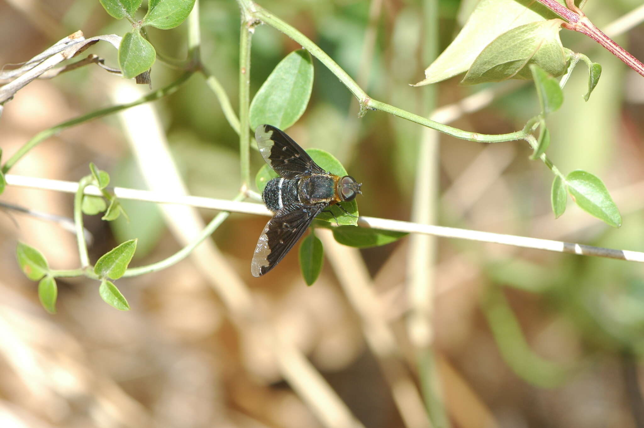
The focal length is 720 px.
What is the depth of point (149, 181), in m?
0.144
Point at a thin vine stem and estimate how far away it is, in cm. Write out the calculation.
Location: (364, 96)
Edges: (250, 13), (521, 138)
Apparent size = √((521 - 250)² + (138 - 13)²) = 298 px
Physical size ≈ 3.4 cm
Distance = focal length × physical size / apparent size = 720 × 3.4 / 298 = 8.2 cm
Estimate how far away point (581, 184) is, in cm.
8.0
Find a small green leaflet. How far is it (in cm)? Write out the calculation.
Location: (327, 167)
Edges: (263, 165), (357, 206)
Apparent size = √((357 - 263)² + (206 - 165)²) = 103 px
Physical size ≈ 1.3 cm
Distance = focal length × physical size / apparent size = 720 × 1.3 / 103 = 9.1 cm
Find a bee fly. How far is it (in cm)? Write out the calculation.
Location: (293, 195)
Edges: (261, 275), (302, 149)
Apparent size = √((302 - 261)² + (275 - 149)²) = 133 px
Physical size ≈ 2.0 cm
Distance = focal length × physical size / apparent size = 720 × 2.0 / 133 = 10.8 cm
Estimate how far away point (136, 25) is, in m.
0.081
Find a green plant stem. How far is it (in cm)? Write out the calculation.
Location: (245, 100)
Edges: (244, 13), (244, 188)
Apparent size = 188 - 13 = 175 px
Physical size ≈ 2.2 cm
Distance = focal length × physical size / apparent size = 720 × 2.2 / 175 = 9.1 cm
